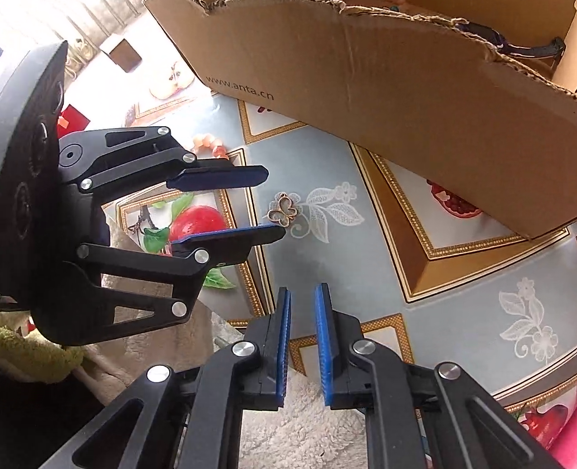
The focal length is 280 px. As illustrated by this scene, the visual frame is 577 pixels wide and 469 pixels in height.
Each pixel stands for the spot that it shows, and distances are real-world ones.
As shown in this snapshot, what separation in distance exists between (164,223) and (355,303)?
0.493 ft

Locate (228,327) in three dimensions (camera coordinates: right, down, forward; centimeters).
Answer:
(-3.9, 5.9, 16.8)

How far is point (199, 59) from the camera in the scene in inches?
7.06

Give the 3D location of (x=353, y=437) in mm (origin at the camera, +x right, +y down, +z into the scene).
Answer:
(46, 153, 163)

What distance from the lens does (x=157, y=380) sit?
0.064m

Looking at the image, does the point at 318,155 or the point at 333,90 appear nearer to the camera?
the point at 333,90

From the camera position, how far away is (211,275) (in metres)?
0.179

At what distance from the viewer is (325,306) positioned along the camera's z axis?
0.103 metres

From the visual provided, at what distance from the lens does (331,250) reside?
0.164 meters

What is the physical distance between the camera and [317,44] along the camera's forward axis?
105 millimetres

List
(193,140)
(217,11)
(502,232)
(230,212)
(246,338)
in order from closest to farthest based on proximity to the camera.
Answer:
(246,338), (217,11), (502,232), (230,212), (193,140)

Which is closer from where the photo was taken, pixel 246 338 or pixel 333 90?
pixel 246 338

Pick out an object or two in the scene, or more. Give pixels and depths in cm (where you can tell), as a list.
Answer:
- white fluffy towel (303, 440): 18.3 cm
- pink bead bracelet (210, 143)
- fruit-print tablecloth (417, 272): 14.7 cm
- small gold butterfly brooch (284, 208): 17.9 cm
- torn cardboard box (393, 87): 10.4 cm

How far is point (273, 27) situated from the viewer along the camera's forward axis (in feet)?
0.352

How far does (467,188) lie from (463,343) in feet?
0.298

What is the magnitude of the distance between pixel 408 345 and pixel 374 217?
0.259 feet

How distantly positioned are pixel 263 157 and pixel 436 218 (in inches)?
4.92

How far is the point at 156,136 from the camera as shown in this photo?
0.147m
